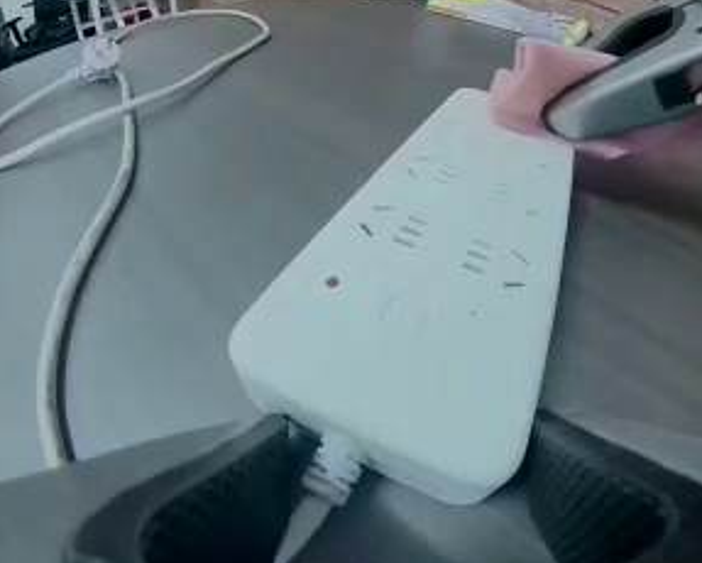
The spot at pixel <431, 160> vs the spot at pixel <99, 380>: how much deeper into the scene is the first? No need to be exact. Reply in plain English.
With the spot at pixel <99, 380> set to zero depth, the spot at pixel <431, 160> sits at 34 mm.
Estimate the distance between the camera and the spot at pixel <700, 170>. No need to be exact. Reply in plain English.
The camera sees the spot at pixel <700, 170> at a depth of 208 mm.
Judging from the image, how far is the spot at pixel <695, 133> from the spot at pixel <700, 170>? No need to be exact. Reply in plain English.
The real-world distance between the spot at pixel <695, 133> and the spot at pixel <700, 170> is approximately 108 mm.
Which of the spot at pixel <397, 321> and the spot at pixel <260, 241> is the camera farther from? Reply in plain English.
Comparing how far the spot at pixel <397, 321> and the spot at pixel <260, 241> are from the camera, the farther is the spot at pixel <260, 241>.
Calculate the distance from the spot at pixel <397, 321> to the spot at pixel <431, 160>. No need to be exact. Reply in plain English.
Measured in 3D, the distance from the spot at pixel <397, 321> to the spot at pixel <431, 160> is 89 mm.
Along the viewing direction, how far away is the spot at pixel <184, 299>? No need to be exact. Reply in plain English.
The distance between the lens and the spot at pixel <184, 299> is 149 mm.
Estimate depth: the spot at pixel <695, 133>. No need to be exact. Reply in plain English.
The estimated depth of the spot at pixel <695, 133> from the camera is 143 mm.
How far is the spot at pixel <99, 380> to the spot at pixel <184, 299>? No need to be exact. Reply in plain English.
The real-world distance between the spot at pixel <99, 380> and the spot at pixel <184, 299> is approximately 45 mm.
